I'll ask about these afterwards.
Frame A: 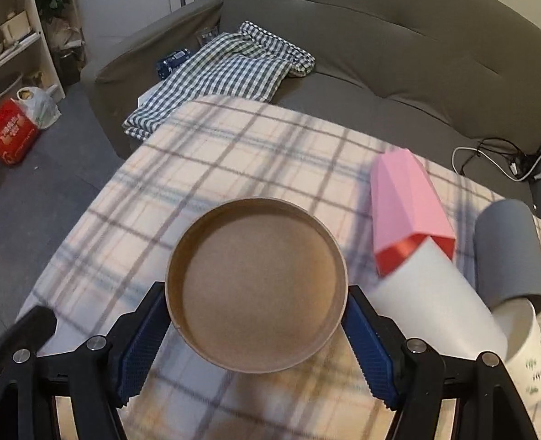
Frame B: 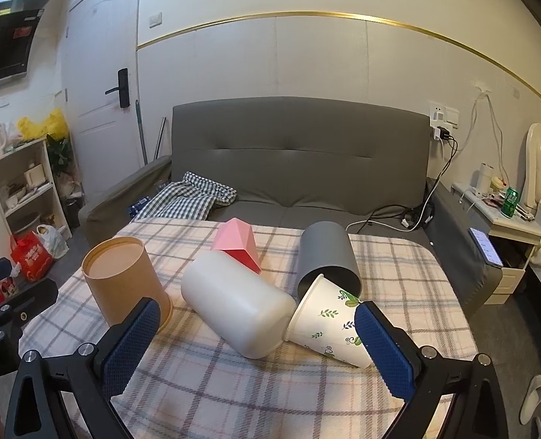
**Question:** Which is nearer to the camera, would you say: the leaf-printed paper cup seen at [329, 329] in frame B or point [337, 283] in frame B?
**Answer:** Going with the leaf-printed paper cup seen at [329, 329] in frame B.

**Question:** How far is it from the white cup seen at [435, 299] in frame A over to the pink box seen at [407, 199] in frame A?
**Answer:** The distance is about 7.8 cm.

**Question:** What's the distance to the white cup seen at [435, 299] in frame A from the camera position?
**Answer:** Approximately 13.3 cm.

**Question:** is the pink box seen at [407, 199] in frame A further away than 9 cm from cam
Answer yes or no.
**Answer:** Yes.

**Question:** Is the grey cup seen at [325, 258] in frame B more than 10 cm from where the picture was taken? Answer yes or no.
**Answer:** Yes.

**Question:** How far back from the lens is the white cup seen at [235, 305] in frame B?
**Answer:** It's 18.2 cm away.

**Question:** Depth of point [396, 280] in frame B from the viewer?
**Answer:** Somewhere near 28.7 cm.

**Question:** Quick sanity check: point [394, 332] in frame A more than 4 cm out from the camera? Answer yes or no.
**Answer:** Yes.

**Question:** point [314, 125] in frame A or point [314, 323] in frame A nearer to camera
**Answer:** Closer: point [314, 323] in frame A

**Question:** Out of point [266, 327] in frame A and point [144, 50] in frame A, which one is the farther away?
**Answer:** It would be point [144, 50] in frame A.

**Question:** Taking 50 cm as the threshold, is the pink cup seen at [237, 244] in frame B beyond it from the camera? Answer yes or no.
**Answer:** No.

